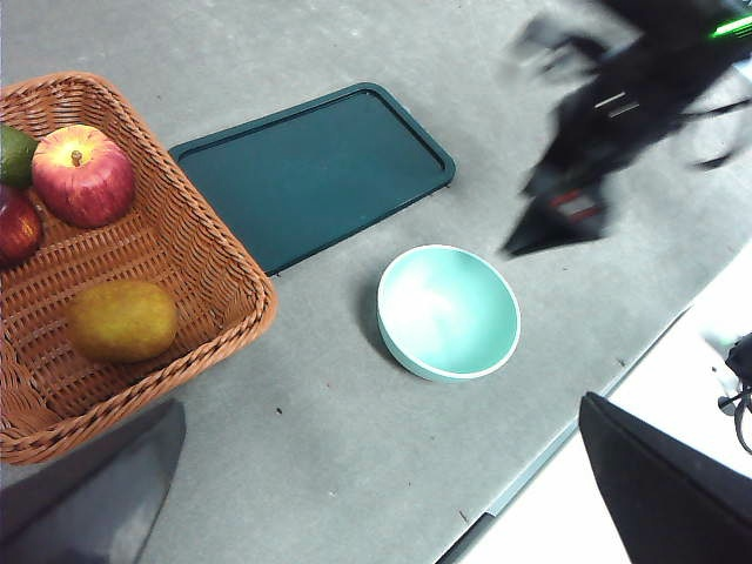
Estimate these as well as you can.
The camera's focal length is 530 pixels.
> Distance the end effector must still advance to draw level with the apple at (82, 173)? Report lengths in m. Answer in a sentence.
The approach-axis offset between the TCP and the apple at (82, 173) is 0.29 meters.
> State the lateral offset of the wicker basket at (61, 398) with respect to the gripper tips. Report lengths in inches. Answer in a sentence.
The left-right offset of the wicker basket at (61, 398) with respect to the end effector is 9 inches to the left.
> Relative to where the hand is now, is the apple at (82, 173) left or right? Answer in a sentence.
Relative to the end effector, the apple at (82, 173) falls on the left.
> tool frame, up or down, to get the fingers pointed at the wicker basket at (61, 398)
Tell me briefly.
Move down.
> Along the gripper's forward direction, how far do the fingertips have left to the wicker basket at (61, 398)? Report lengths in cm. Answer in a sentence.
Moving straight along its axis, the tool tip reaches the level of the wicker basket at (61, 398) after 21 centimeters.
